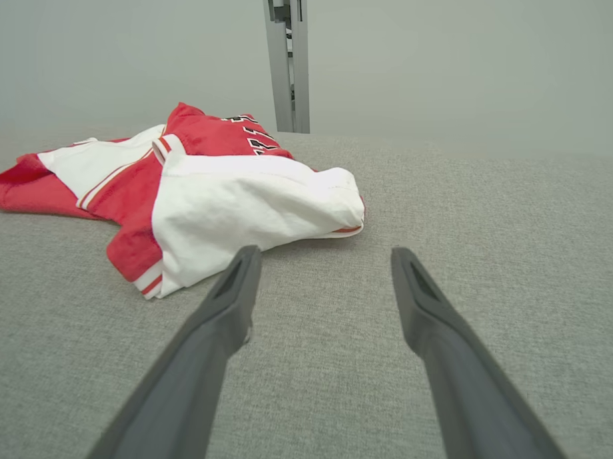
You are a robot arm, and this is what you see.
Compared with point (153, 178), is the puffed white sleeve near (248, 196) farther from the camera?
no
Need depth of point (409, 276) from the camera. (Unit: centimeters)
9.2 cm
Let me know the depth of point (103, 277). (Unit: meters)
0.227 m
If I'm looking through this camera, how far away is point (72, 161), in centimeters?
33.4 cm
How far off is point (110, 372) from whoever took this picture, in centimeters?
17.7 cm
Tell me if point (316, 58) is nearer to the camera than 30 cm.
no
